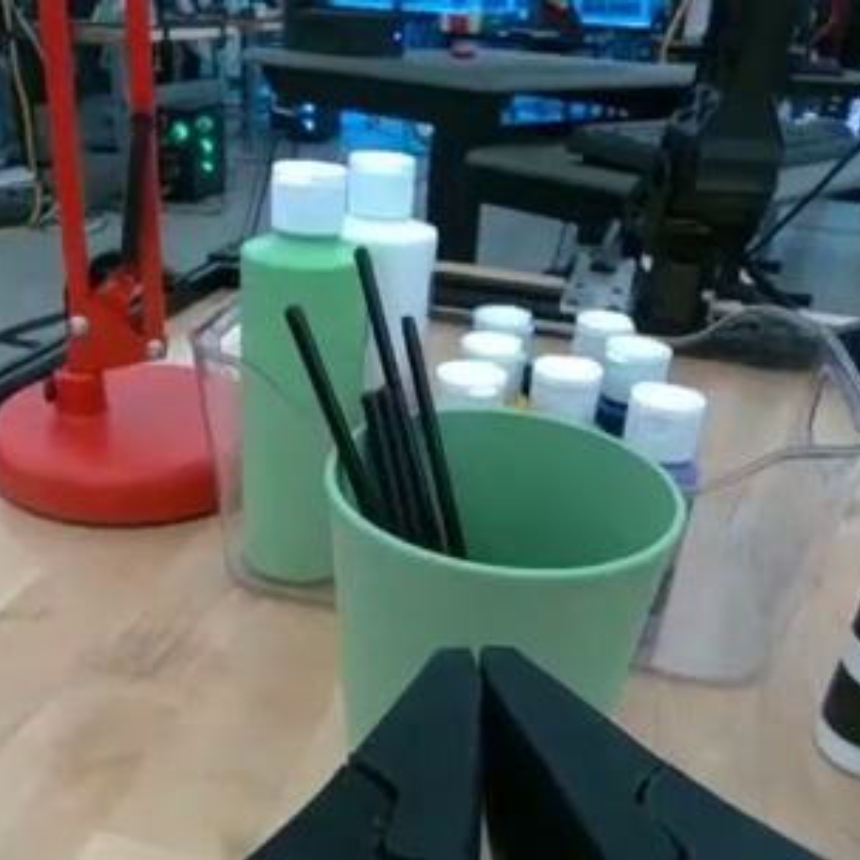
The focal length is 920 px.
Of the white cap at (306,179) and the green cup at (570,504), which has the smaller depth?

The green cup is in front.

